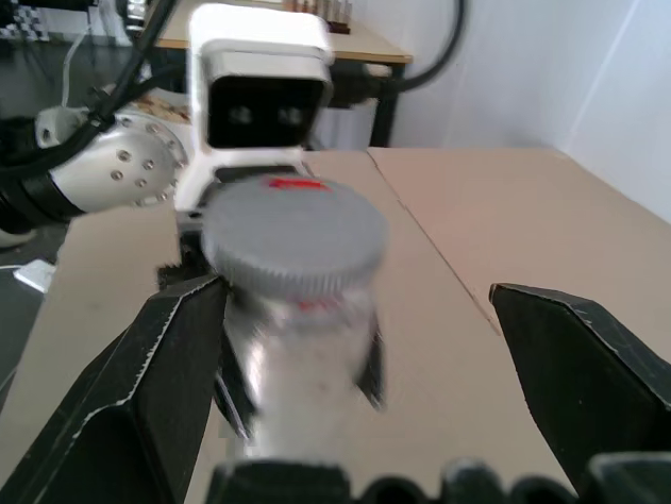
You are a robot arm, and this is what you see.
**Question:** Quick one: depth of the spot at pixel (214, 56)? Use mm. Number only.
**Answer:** 131

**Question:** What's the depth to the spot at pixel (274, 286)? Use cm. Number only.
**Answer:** 9.3

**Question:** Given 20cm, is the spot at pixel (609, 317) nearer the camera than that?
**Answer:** yes

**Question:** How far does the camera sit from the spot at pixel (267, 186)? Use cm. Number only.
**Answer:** 12.2

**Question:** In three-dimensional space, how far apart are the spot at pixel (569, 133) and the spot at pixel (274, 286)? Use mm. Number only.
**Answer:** 829

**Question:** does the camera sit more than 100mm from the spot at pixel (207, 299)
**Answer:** no

